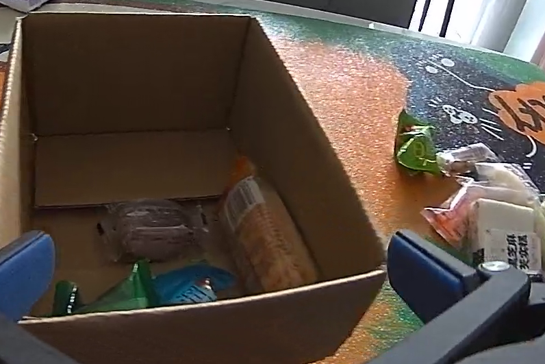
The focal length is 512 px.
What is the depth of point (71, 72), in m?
0.326
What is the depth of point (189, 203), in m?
0.325
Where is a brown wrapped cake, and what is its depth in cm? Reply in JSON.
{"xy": [152, 229], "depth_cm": 27.8}
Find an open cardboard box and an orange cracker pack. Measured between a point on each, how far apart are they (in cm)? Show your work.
Open cardboard box: at (318, 129), depth: about 25.3 cm
Orange cracker pack: at (262, 232), depth: about 26.4 cm
Difference across the image: about 6.1 cm
Depth difference = 26.4 - 25.3 = 1.1 cm
Straight-line distance = sqrt(difference across the image^2 + depth difference^2) = sqrt(6.1^2 + 1.1^2) = 6.2 cm
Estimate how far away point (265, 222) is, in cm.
26.6
